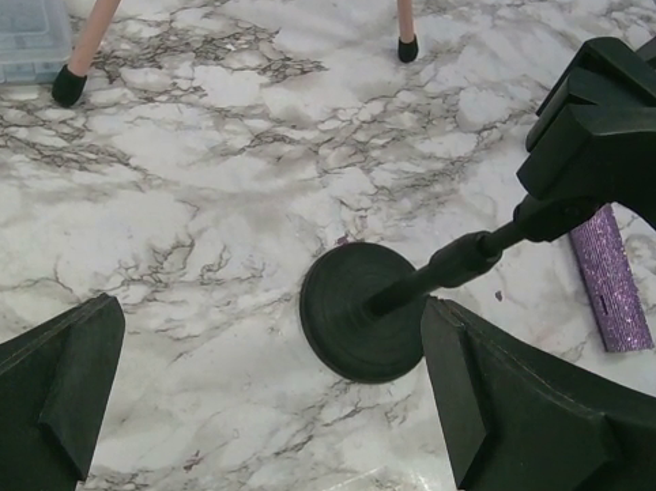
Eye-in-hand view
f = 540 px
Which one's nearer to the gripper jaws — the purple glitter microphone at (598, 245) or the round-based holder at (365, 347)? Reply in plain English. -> Measured against the purple glitter microphone at (598, 245) and the round-based holder at (365, 347), the gripper tips sit closer to the round-based holder.
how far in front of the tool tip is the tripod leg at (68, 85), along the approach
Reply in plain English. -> To be level with the tripod leg at (68, 85), the gripper must still advance 0.249 m.
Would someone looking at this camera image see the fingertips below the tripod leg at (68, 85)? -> Yes.
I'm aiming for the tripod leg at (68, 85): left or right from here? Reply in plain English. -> To reach the tripod leg at (68, 85), the hand has to go left.
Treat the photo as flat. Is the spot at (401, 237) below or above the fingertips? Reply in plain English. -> In the photo, the spot at (401, 237) is above the fingertips.
